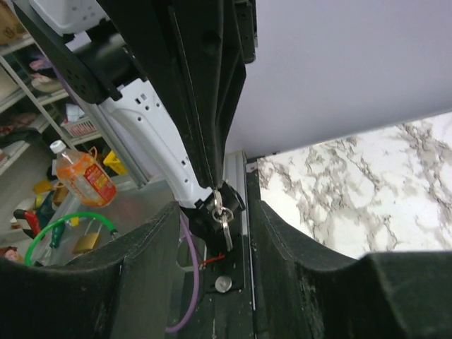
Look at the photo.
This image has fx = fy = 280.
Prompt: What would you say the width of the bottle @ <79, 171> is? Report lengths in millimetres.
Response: Something like 101 mm.

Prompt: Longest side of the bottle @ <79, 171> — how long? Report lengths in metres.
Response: close to 0.206 m

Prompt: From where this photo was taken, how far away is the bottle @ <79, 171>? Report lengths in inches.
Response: The camera is 26.8 in from the bottle @ <79, 171>.

